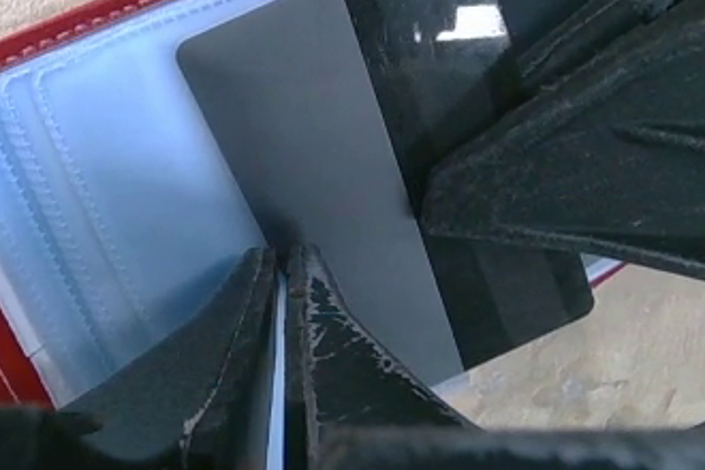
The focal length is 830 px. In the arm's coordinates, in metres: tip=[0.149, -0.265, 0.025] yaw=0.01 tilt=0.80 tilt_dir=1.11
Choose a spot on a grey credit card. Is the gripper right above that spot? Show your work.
Grey credit card: pixel (342, 86)
Where the gripper would land: (251, 243)
Offset right in the picture: about 0.010 m
Offset up in the picture: about 0.032 m
Picture right, in the arm's axes = (cos(yaw), sin(yaw)) = (cos(0.01), sin(0.01)) = (1.000, 0.010)
Picture up, in the arm's axes = (-sin(yaw), cos(yaw)) = (-0.010, 1.000)
Move = offset right * picture right + offset up * picture up = 0.010 * (1.000, 0.010) + 0.032 * (-0.010, 1.000) = (0.010, 0.032) m
New position = tip + move = (0.149, -0.265) + (0.010, 0.032) = (0.159, -0.233) m
Distance to move = sqrt(0.010^2 + 0.032^2) = 0.034 m
Lined up (within 0.02 m)? 0.034 >= 0.02, so no
